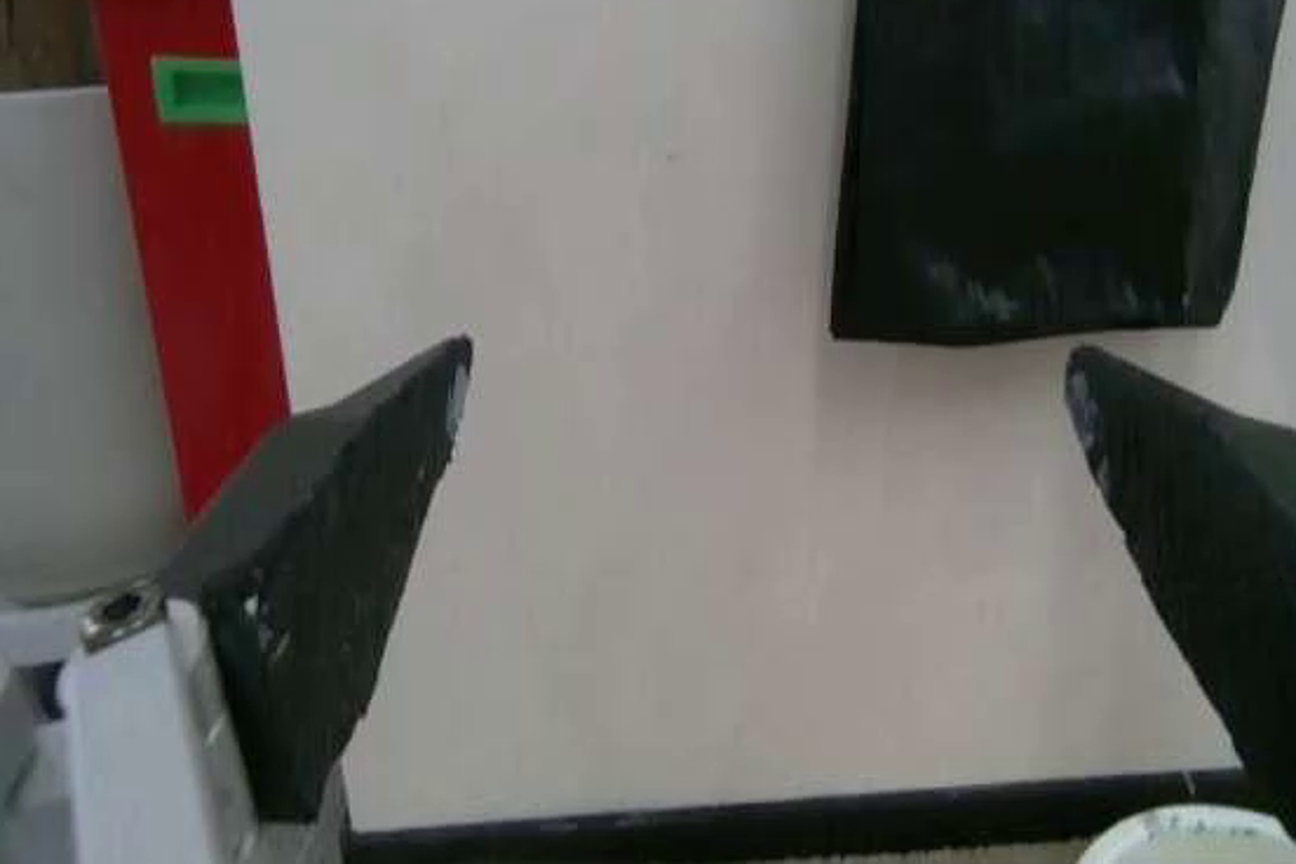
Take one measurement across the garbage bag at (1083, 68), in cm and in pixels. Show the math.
Actual span ≈ 27.6 cm
Opposite edges: (854, 49), (1266, 84)
Span in pixels = √((1266 − 854)² + (84 − 49)²) = 413 px
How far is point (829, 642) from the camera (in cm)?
64.9
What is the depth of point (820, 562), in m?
0.625
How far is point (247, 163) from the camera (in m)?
0.638
